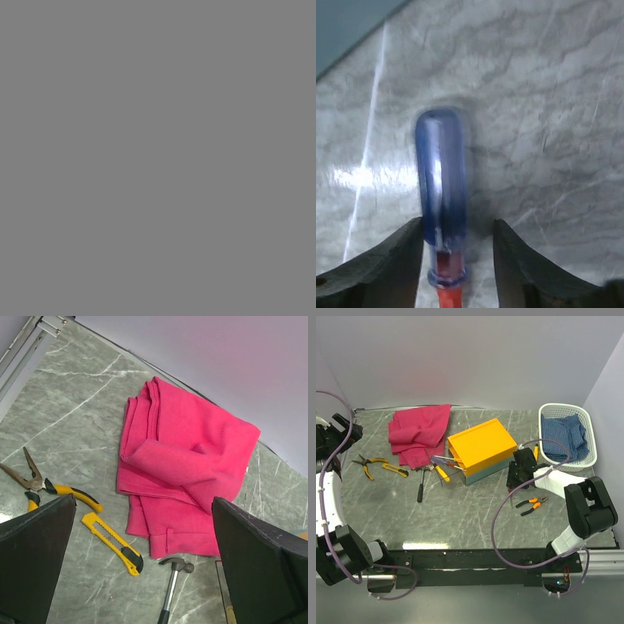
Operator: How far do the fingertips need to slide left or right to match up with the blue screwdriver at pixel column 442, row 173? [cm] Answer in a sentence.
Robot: I need to move sideways to line up with the blue screwdriver at pixel column 442, row 173, and the move is 0.5 centimetres to the left.
